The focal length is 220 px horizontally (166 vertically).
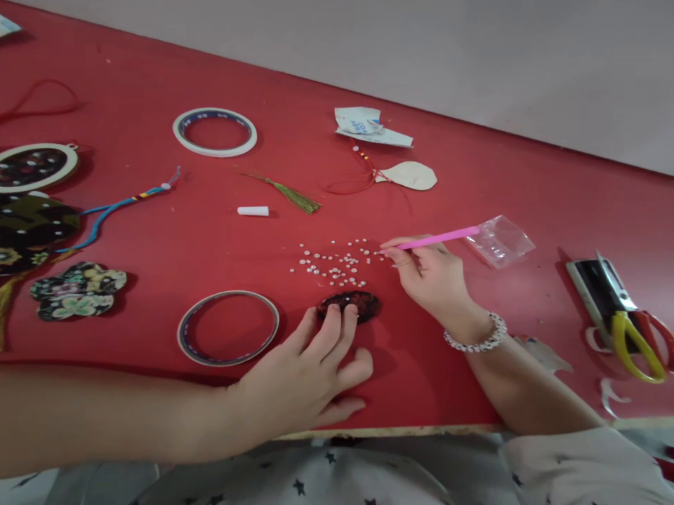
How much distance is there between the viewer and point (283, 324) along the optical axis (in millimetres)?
222

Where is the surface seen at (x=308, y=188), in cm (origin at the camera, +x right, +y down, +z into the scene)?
(-3.6, -10.6, 27.6)

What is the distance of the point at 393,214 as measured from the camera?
298 mm

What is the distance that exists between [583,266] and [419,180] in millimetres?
325

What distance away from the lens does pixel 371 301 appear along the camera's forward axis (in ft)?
0.804

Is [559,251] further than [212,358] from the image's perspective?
Yes

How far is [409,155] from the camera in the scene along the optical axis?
34.4 centimetres

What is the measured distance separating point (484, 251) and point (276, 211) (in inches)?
11.40

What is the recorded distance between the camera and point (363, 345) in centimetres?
23.5

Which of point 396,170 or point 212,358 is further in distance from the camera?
point 396,170

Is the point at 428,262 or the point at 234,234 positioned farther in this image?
the point at 234,234

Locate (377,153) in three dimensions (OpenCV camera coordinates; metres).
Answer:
(0.060, -0.194, 0.326)

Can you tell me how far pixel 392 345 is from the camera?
24.1 cm

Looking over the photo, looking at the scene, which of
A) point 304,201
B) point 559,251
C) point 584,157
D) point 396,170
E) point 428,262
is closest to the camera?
point 428,262

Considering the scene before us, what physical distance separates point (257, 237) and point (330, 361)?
176 mm

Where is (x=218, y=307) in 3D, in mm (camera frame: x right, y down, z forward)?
(-113, 69, 210)

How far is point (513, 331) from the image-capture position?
288 millimetres

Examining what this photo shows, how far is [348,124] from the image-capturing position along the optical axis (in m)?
0.328

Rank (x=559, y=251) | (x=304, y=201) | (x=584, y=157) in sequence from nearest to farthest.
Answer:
(x=304, y=201) → (x=559, y=251) → (x=584, y=157)

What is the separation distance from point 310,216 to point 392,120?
0.277 metres

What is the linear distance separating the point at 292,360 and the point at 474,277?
0.262 metres

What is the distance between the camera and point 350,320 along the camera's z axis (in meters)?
0.214

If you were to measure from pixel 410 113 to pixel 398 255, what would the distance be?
357 millimetres
